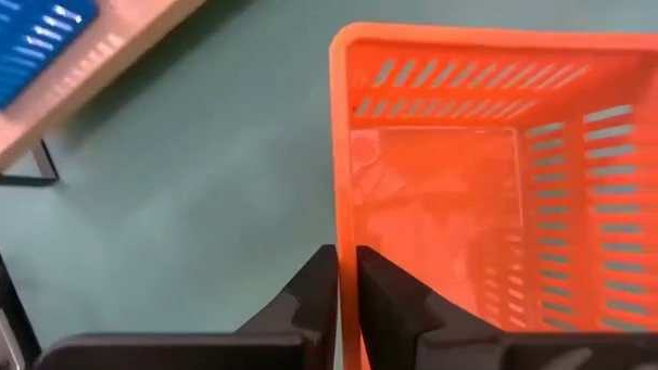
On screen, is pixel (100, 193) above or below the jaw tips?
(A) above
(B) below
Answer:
A
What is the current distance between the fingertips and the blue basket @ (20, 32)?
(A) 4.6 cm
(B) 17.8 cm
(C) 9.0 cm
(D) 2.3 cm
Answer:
B
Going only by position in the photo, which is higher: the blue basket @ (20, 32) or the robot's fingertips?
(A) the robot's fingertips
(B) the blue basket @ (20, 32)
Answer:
B
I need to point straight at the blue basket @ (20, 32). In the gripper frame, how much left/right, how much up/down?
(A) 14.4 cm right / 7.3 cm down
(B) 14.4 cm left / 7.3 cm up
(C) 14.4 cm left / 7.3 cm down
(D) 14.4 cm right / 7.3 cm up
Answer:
B
